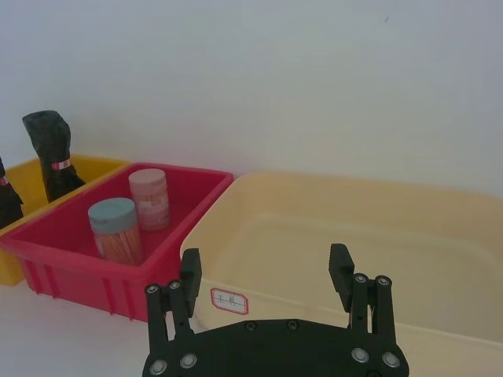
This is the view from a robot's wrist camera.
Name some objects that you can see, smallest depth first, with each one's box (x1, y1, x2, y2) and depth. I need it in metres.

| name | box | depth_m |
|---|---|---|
| red plastic bin | [0, 163, 233, 320] | 0.291 |
| jar with blue lid | [88, 198, 143, 265] | 0.328 |
| black folded umbrella | [0, 158, 23, 229] | 0.377 |
| jar with pink lid | [129, 169, 169, 231] | 0.410 |
| beige plastic bin | [182, 172, 503, 377] | 0.413 |
| black folded umbrella | [23, 111, 85, 202] | 0.416 |
| yellow plastic bin | [0, 155, 128, 286] | 0.499 |

